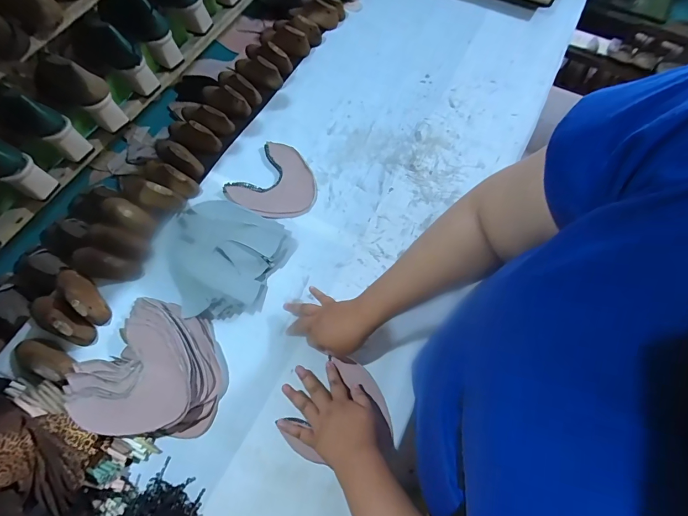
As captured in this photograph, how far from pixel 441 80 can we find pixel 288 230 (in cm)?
53.3

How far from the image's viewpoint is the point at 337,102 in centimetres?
86.4

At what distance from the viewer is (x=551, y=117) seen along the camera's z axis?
5.377ft

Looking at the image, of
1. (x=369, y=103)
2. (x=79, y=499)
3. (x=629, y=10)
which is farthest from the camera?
(x=629, y=10)

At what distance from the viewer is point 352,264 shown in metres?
0.690

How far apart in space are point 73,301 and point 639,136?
77.3 centimetres

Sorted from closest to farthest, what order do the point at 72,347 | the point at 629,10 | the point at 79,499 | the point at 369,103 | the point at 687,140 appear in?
the point at 687,140 → the point at 79,499 → the point at 72,347 → the point at 369,103 → the point at 629,10

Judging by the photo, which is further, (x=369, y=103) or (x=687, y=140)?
(x=369, y=103)

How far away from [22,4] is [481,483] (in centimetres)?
78.4

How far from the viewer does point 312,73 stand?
0.891 metres

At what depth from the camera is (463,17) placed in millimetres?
960

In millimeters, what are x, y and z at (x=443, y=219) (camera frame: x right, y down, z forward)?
(132, -51, 480)

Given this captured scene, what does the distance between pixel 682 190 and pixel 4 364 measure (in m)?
0.895

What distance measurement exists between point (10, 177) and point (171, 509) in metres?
0.576

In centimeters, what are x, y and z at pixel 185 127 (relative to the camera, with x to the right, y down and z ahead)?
(-34.2, -28.2, 78.0)

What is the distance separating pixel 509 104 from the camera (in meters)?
0.838

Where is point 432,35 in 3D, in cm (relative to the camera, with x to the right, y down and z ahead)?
(23.4, -59.0, 95.4)

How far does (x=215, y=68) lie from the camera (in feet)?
3.687

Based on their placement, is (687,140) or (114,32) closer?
(687,140)

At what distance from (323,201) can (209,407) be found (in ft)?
1.419

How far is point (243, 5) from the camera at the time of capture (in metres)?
0.868

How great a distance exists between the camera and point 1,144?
0.571m
